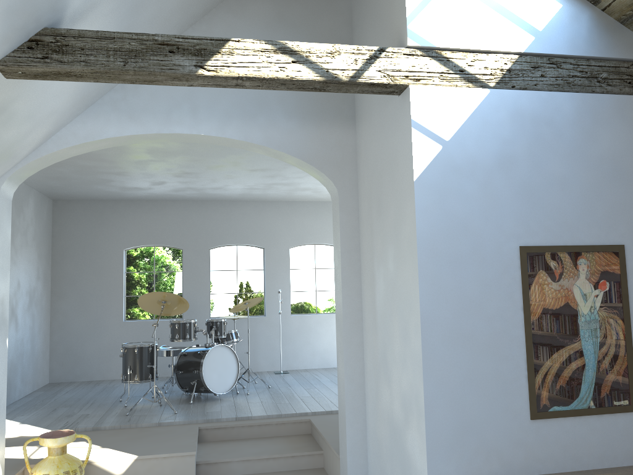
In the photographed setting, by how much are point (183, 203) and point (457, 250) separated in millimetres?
6844

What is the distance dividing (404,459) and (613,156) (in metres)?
2.40

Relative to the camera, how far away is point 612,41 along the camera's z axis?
12.1 feet

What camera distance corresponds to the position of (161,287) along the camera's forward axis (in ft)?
30.4

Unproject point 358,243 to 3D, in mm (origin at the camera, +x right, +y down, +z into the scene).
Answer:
(350, 49, 4529)

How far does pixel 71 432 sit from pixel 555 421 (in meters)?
3.68

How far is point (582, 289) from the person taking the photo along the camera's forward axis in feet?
11.3

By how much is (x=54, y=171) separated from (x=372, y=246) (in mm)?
4743

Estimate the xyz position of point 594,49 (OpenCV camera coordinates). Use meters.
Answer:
(1.85, -1.25, 3.65)

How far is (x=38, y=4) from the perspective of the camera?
9.27 ft

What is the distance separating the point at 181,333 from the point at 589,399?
490cm

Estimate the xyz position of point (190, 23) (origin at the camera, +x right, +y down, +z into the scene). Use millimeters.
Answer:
(-1010, -1715, 4403)

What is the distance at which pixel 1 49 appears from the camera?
9.49ft

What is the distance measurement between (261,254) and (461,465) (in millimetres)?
6779

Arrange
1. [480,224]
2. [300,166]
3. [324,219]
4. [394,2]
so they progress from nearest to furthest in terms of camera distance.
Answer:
[480,224] < [394,2] < [300,166] < [324,219]

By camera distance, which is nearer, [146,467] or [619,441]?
[619,441]

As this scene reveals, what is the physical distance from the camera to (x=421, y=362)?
3.23 meters

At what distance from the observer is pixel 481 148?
3.42 metres

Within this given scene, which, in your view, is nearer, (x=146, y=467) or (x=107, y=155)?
(x=146, y=467)

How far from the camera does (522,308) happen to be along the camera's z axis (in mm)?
3362

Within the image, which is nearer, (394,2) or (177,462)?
(394,2)

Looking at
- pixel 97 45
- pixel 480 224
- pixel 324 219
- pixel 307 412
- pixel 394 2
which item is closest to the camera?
pixel 97 45

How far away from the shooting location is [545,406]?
3.32 m
